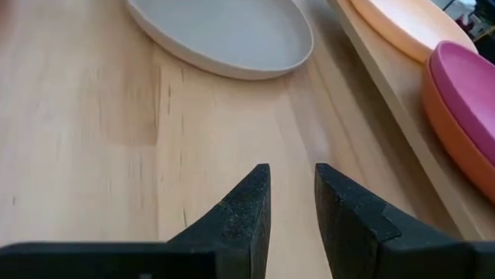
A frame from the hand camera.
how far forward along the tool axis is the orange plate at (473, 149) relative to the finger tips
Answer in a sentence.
Looking down the gripper's axis, the fingertips are behind the orange plate at (473, 149) by 3.3 inches.
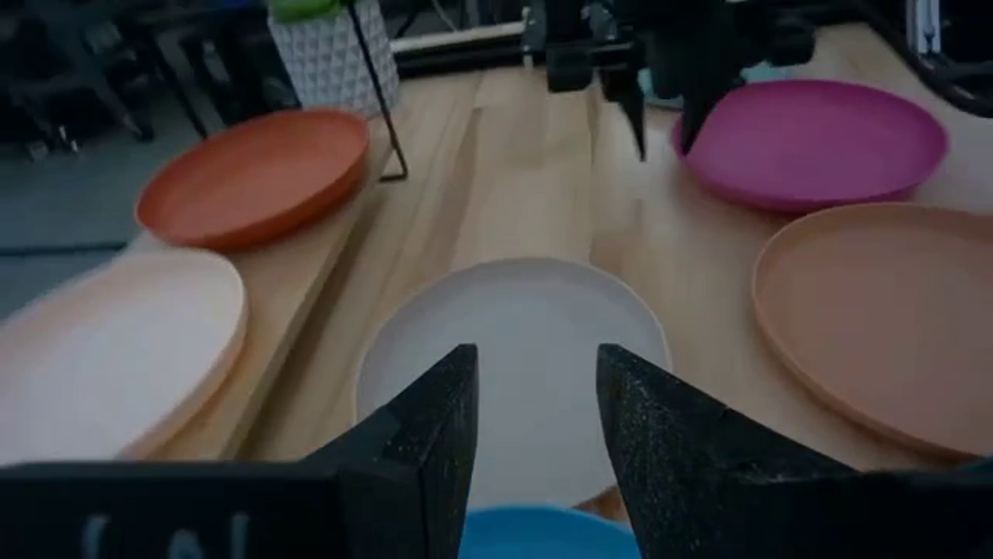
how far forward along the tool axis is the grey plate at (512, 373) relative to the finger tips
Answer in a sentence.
Looking down the gripper's axis, the fingertips are behind the grey plate at (512, 373) by 6.8 inches.
